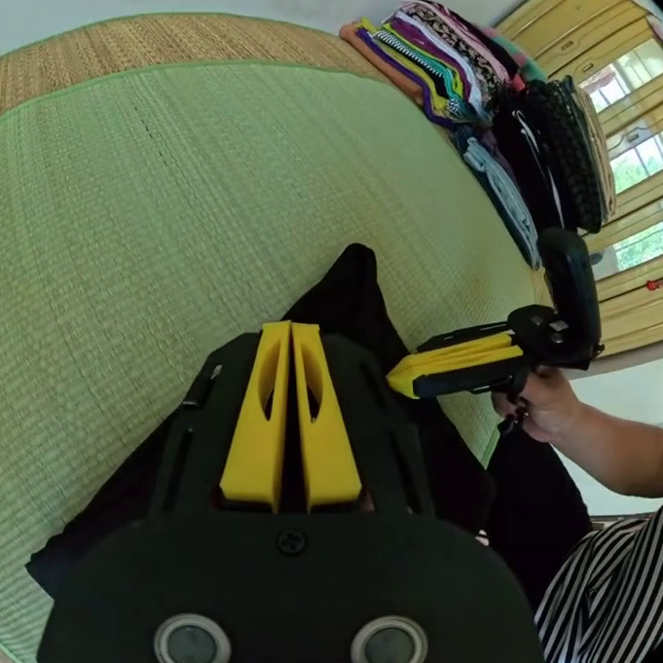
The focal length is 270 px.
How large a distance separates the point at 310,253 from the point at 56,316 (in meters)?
0.304

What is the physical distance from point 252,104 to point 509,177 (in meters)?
0.846

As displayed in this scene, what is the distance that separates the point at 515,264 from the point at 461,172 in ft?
1.105

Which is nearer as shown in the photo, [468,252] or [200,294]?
[200,294]

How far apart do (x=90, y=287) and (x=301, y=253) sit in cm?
25.1

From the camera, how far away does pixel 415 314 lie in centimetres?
43.3

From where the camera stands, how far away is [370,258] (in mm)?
386

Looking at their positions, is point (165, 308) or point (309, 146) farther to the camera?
point (309, 146)

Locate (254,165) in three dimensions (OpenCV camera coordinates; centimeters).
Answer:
(-10.2, -23.7, 33.8)

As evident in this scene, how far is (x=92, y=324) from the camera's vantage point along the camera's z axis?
0.194 m

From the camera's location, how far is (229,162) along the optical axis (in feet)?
1.038

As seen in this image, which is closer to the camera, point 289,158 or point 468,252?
point 289,158

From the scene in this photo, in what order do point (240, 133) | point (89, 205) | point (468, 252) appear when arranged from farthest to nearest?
1. point (468, 252)
2. point (240, 133)
3. point (89, 205)

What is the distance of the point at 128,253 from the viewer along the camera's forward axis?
0.227 m

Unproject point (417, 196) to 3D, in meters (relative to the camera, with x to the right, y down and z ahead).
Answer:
(0.191, -0.288, 0.540)

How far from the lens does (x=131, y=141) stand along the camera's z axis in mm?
244

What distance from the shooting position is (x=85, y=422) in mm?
172

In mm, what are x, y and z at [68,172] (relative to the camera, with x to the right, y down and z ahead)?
(-305, -197, 193)

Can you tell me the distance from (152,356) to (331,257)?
0.258 m

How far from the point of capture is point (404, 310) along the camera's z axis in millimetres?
422

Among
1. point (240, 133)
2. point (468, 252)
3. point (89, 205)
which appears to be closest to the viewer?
point (89, 205)

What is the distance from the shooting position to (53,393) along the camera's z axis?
0.159m

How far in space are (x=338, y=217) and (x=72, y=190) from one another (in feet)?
1.193
